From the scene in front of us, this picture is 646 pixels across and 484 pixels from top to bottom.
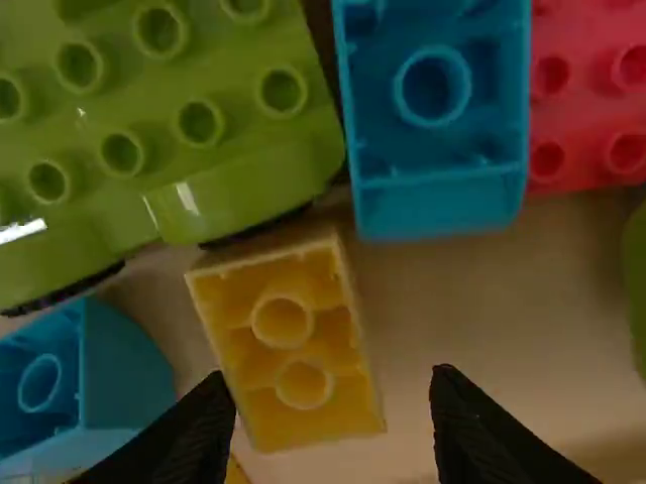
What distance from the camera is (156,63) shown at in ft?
0.24

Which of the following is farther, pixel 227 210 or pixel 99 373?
pixel 99 373

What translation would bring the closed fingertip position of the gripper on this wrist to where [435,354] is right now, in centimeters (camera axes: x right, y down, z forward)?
(2.9, -0.3, 1.7)

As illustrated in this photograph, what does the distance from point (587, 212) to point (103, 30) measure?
114 millimetres

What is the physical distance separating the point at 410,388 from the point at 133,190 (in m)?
0.09

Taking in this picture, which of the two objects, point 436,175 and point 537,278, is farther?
point 537,278

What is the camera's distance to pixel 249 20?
0.07m

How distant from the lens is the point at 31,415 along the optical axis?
0.10 metres

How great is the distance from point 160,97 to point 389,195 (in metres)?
0.05

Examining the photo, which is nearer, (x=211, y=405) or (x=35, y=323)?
(x=211, y=405)

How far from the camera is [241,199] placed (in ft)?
0.23

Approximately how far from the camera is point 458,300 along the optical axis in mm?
107

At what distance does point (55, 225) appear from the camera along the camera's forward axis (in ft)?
0.26

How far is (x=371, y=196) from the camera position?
0.08 meters

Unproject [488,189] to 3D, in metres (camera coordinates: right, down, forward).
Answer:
(0.031, -0.011, 0.077)

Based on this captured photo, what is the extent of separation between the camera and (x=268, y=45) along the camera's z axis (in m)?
0.07

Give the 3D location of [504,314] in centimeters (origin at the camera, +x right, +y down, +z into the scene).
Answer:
(4.7, 1.9, 10.8)

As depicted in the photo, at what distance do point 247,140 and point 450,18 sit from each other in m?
0.04

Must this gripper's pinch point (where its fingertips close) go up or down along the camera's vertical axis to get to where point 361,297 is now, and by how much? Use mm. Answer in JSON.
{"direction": "up", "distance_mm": 20}

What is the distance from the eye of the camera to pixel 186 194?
0.229 ft

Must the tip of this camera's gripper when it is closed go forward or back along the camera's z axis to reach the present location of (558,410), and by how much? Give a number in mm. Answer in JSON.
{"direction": "forward", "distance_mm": 21}

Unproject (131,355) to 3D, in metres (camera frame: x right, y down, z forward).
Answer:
(-0.053, 0.029, 0.103)

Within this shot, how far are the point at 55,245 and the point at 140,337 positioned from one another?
0.04 metres

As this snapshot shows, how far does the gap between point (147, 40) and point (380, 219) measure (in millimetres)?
54

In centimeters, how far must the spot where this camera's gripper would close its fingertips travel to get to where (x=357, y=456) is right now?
4.3
